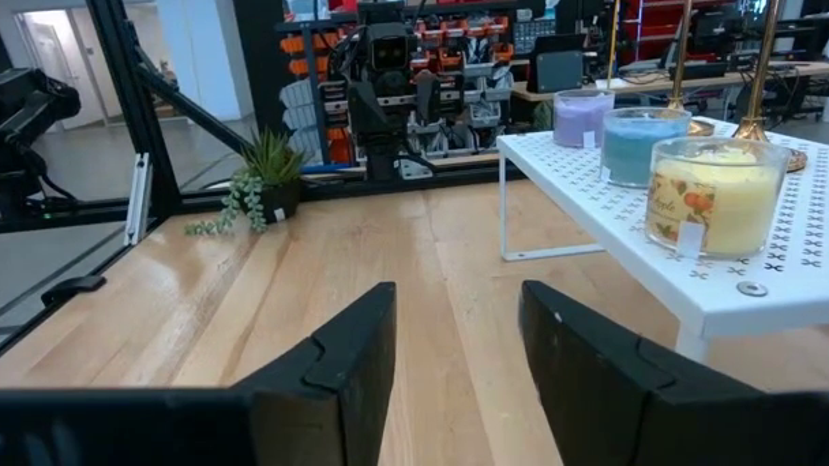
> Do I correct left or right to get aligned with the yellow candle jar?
right
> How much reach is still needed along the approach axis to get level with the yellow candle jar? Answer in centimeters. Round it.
8 cm
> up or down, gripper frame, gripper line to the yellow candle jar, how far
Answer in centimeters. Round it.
up 1 cm
